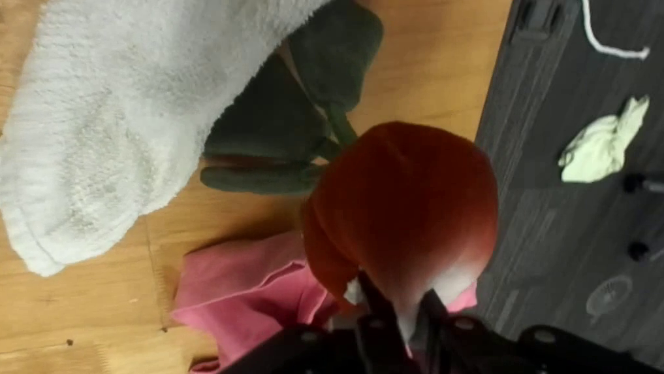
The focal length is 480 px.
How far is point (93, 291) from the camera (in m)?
0.324
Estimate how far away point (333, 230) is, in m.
0.165
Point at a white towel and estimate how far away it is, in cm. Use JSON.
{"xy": [109, 130], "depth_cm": 24.7}
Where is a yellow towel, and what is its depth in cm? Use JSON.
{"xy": [601, 148], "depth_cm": 134.3}
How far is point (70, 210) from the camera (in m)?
0.250
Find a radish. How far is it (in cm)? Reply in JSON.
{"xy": [409, 196], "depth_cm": 15.3}
